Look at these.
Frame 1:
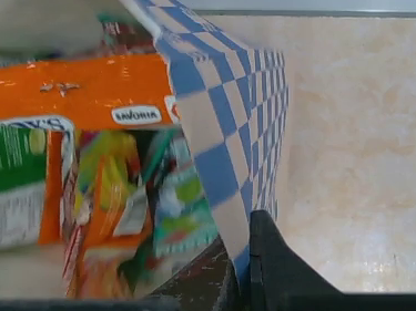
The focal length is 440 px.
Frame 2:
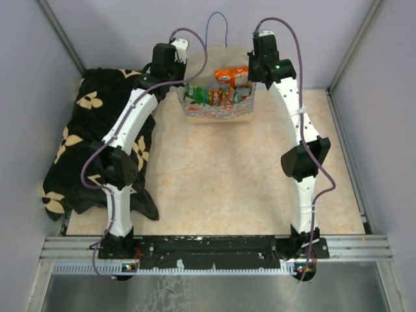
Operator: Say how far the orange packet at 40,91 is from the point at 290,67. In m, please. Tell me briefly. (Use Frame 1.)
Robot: The distance is about 0.277 m.
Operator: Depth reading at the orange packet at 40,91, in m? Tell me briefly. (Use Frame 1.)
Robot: Its depth is about 0.198 m.
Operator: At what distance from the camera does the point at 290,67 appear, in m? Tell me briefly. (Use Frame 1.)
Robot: It's 0.420 m away.
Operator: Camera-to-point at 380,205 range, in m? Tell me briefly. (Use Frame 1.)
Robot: It's 0.396 m away.
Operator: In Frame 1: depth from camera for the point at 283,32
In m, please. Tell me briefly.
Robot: About 0.425 m.
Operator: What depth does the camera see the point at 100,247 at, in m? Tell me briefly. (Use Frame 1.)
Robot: Looks like 0.260 m.
